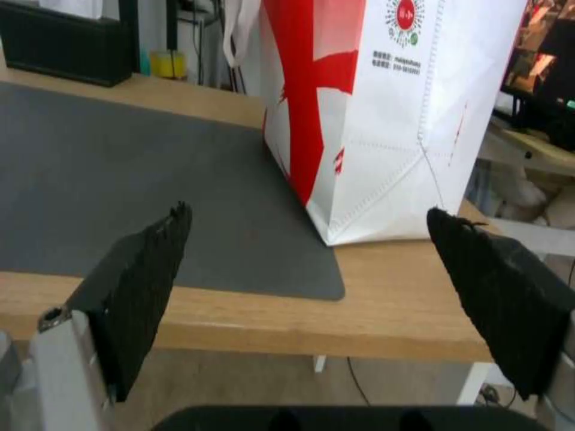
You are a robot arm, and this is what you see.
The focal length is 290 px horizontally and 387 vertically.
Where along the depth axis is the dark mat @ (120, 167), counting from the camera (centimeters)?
42.9 cm
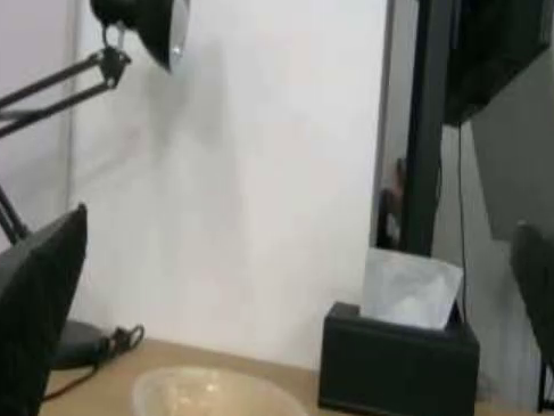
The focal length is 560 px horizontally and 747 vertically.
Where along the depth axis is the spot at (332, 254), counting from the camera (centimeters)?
89.8 cm
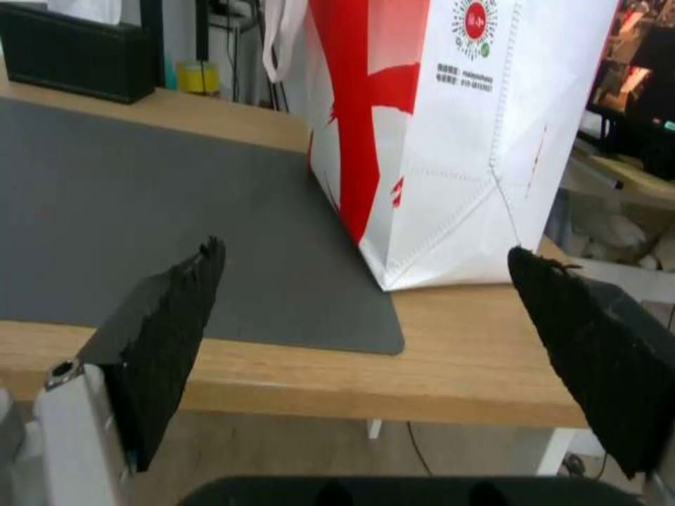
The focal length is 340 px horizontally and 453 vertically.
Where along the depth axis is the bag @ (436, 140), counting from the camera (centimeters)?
32.0 cm
